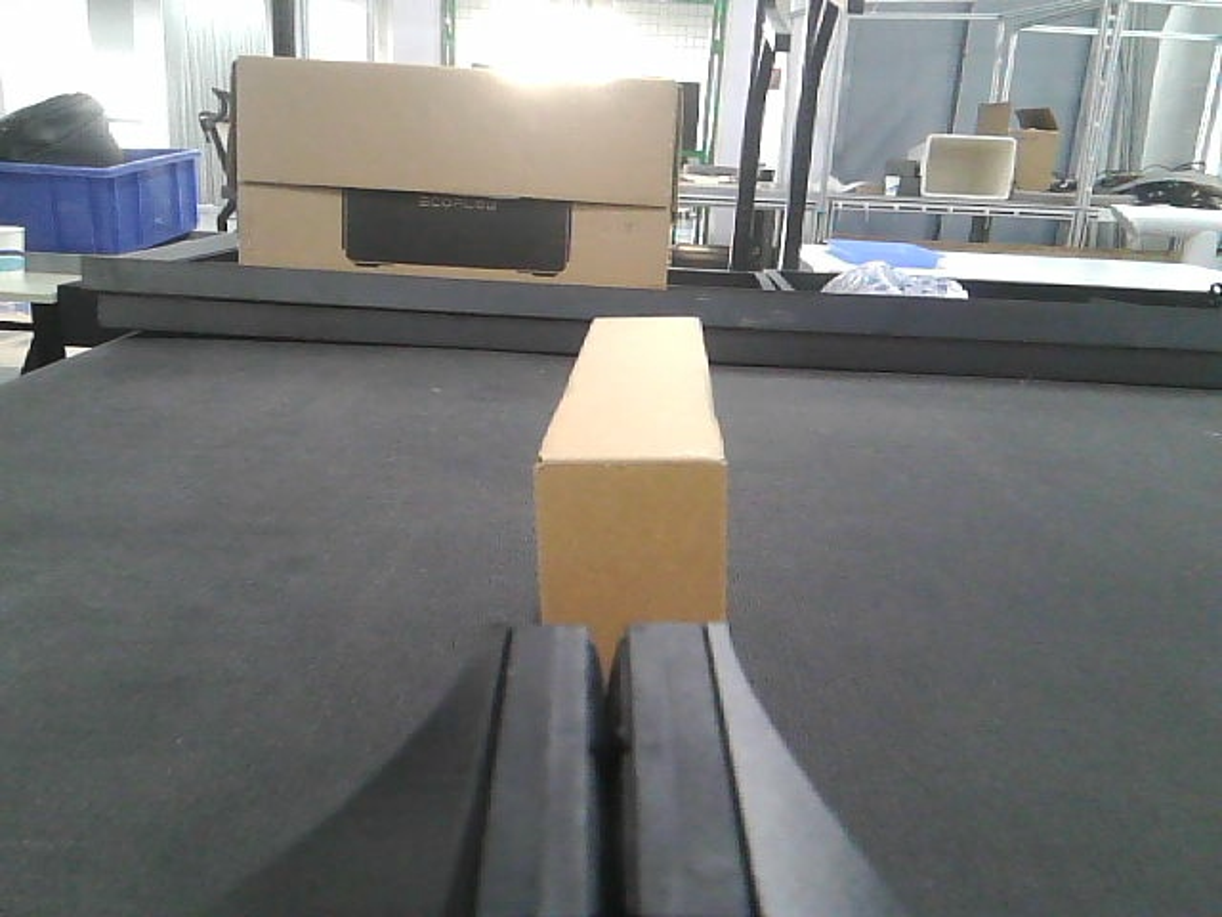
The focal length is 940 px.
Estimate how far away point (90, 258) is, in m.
1.022
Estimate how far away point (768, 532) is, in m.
0.605
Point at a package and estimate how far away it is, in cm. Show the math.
Location: (375, 167)
Opposite edges: (236, 159), (675, 185)
Size in pixels = √((675 - 236)² + (185 - 159)²) = 440 px
Actual size ≈ 47.0 cm
Depth = focal length × actual size / size in pixels = 940 × 47.0 / 440 = 100.4 cm
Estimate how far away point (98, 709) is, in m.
0.393
